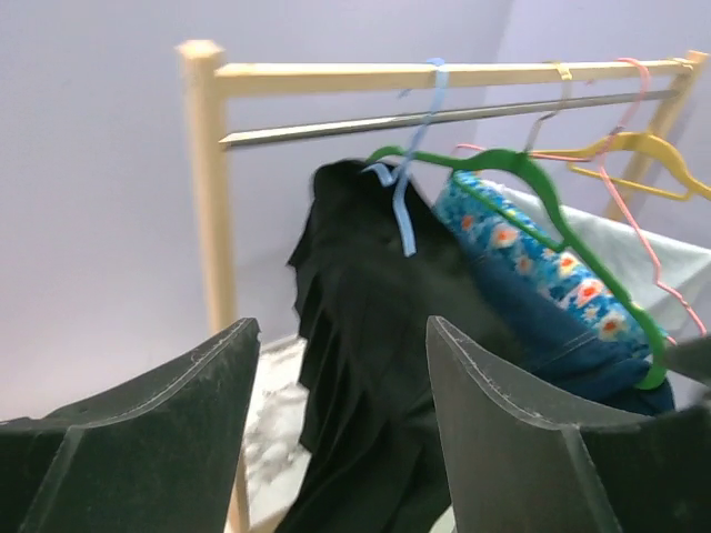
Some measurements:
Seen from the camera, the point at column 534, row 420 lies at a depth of 6 centimeters.
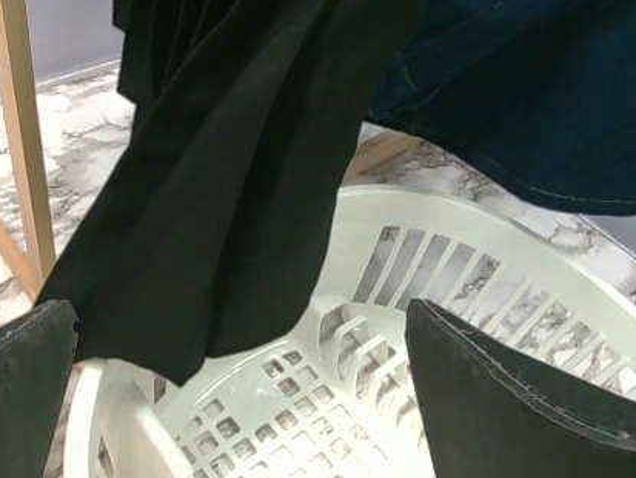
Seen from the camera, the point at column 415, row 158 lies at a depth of 79 centimeters.
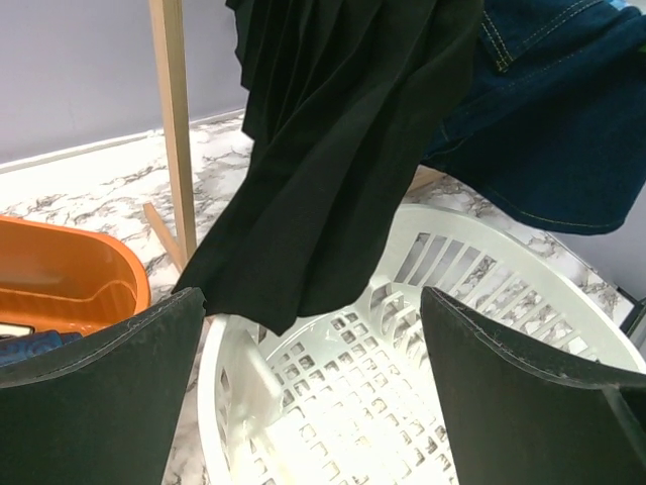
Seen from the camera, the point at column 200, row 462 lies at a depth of 39 centimeters.
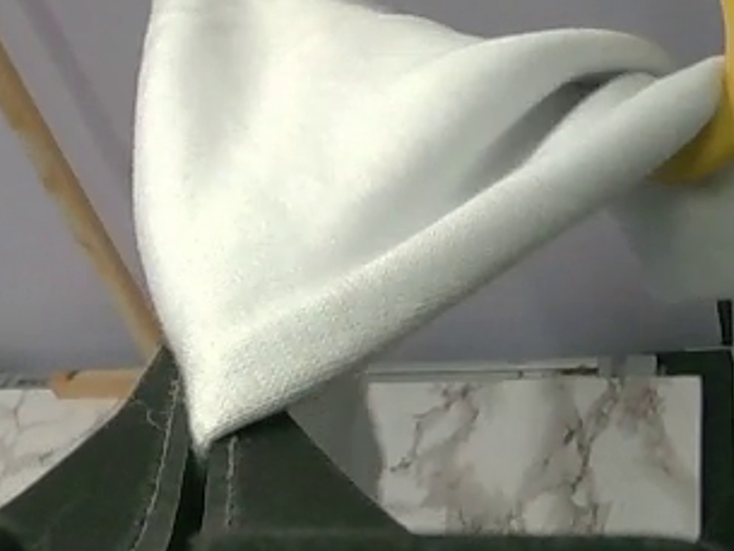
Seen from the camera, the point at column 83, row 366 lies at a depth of 95 centimeters.
